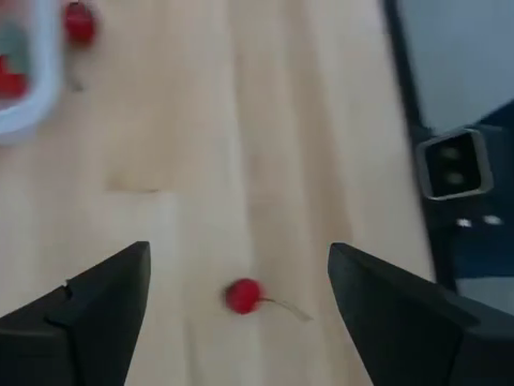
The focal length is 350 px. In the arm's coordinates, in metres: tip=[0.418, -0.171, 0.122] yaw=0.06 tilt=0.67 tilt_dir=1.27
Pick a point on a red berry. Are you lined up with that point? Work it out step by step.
Red berry: at (79, 17)
Going straight down, the gripper lands at: (179, 274)
Gap right in the picture: about -0.069 m
Gap up in the picture: about 0.149 m
Picture right, in the arm's axes = (cos(yaw), sin(yaw)) = (cos(0.06), sin(0.06)) = (0.998, 0.060)
Picture up, in the arm's axes = (-sin(yaw), cos(yaw)) = (-0.060, 0.998)
Move = gap right * picture right + gap up * picture up = -0.069 * (0.998, 0.060) + 0.149 * (-0.060, 0.998) = (-0.078, 0.145) m
Target = tip + move = (0.418, -0.171) + (-0.078, 0.145) = (0.340, -0.026) m
Distance to move = sqrt((-0.078)^2 + 0.145^2) = 0.165 m
Lined up (within 0.02 m)? 0.165 >= 0.02, so no
